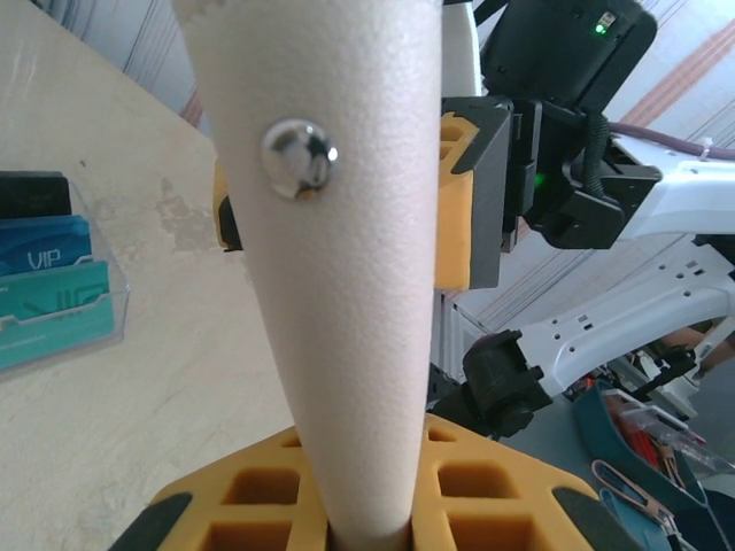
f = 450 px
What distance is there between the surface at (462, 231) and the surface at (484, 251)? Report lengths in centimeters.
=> My estimate is 1.9cm.
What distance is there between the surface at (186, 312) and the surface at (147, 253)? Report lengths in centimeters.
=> My estimate is 7.6cm.
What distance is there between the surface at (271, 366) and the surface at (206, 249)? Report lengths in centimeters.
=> My estimate is 15.5cm.
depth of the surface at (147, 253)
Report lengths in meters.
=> Around 0.438m.
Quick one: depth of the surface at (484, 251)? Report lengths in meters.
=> Looks like 0.138m.
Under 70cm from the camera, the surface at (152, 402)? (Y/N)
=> Y.
